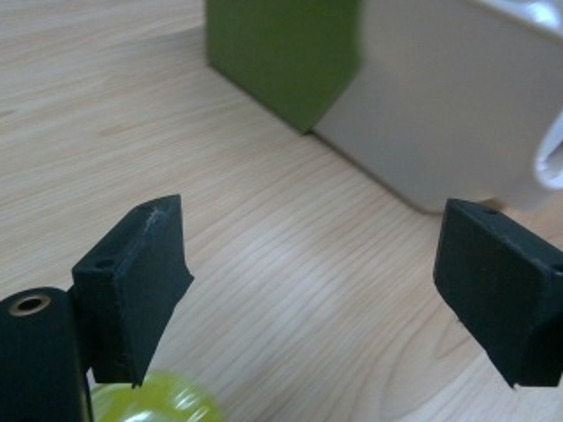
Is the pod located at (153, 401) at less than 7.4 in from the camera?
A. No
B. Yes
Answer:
B
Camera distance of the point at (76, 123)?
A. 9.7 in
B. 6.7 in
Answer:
A
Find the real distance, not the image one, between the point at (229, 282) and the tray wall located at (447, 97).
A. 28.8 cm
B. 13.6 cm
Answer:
B
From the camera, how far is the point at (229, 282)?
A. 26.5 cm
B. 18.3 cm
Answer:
B
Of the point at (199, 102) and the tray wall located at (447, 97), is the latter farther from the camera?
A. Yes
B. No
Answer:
B
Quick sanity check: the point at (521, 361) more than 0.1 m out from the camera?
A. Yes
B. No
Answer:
B
